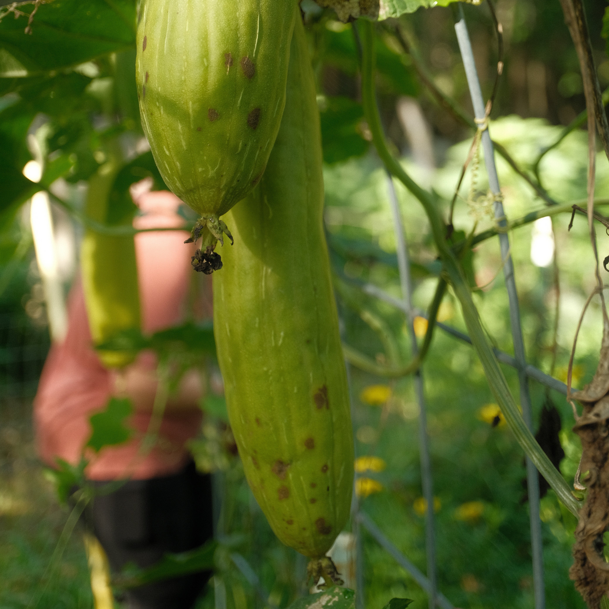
1. Edge to edge, how wide is the green luffa gourd at [286, 335]?
73 millimetres
2. How long is the green luffa gourd at [286, 335] in reality?
323 millimetres
